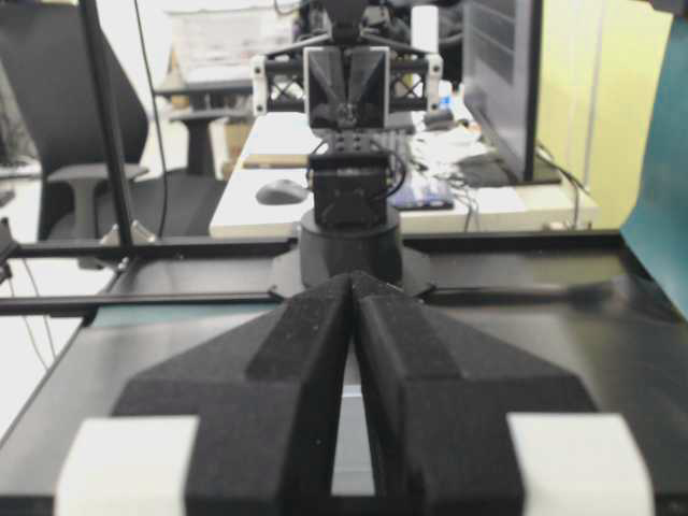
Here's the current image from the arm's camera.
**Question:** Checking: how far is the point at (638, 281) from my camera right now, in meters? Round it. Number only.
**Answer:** 0.80

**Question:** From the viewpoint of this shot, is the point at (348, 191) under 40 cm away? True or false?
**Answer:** false

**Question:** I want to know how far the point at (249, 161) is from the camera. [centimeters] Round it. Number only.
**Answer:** 137

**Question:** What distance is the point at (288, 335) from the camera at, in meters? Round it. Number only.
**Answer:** 0.11

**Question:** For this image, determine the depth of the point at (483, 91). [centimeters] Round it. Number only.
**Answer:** 129

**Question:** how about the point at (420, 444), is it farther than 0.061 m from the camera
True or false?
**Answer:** true

